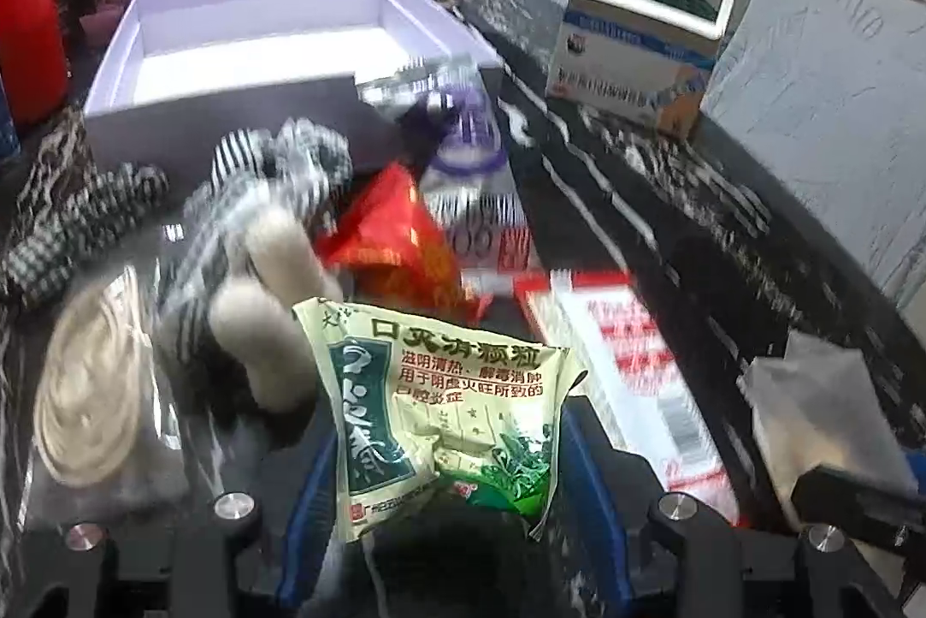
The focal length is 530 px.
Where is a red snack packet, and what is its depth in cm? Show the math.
Location: (402, 264)
Opposite edges: (357, 288), (444, 236)
Size in the image = √((444 - 357)² + (288 - 236)²) = 101 px
Actual size ≈ 3.6 cm
Distance from the camera = focal length × actual size / size in the image = 530 × 3.6 / 101 = 18.9 cm
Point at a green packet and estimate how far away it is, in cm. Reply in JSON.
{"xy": [435, 402], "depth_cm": 11.3}
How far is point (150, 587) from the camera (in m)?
0.061
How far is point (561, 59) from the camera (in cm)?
35.9
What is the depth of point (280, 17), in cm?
39.3
